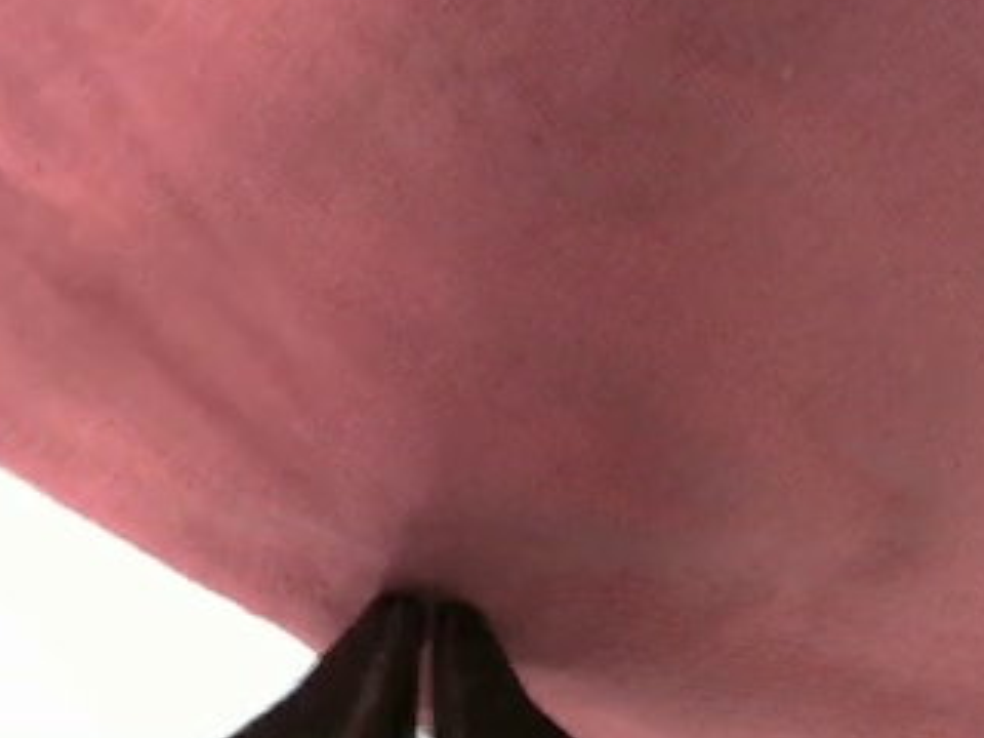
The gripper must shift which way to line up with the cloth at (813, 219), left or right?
right
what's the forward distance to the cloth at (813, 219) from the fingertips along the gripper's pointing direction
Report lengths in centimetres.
0.8
